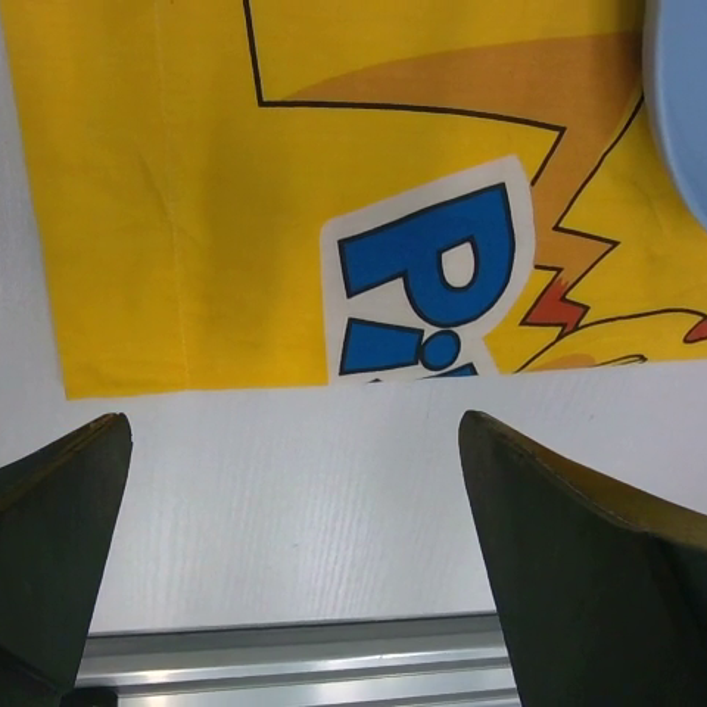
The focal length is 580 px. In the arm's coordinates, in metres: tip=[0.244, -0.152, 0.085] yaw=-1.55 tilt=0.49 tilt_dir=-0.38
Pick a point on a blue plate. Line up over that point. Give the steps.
Blue plate: at (698, 40)
Spot straight below the gripper: (254, 328)
Offset right in the picture ≈ 0.148 m
Offset up in the picture ≈ 0.095 m
Picture right, in the arm's axes = (cos(yaw), sin(yaw)) = (cos(-1.55), sin(-1.55)) = (0.021, -1.000)
Picture up, in the arm's axes = (-sin(yaw), cos(yaw)) = (1.000, 0.021)
Move = offset right × picture right + offset up × picture up = 0.148 × (0.021, -1.000) + 0.095 × (1.000, 0.021) = (0.098, -0.146) m
Target = tip + move = (0.244, -0.152) + (0.098, -0.146) = (0.342, -0.298) m
Length of the move = √(0.098² + (-0.146)²) = 0.176 m
Lined up before moving (within 0.02 m)? 0.176 ≥ 0.02, so no
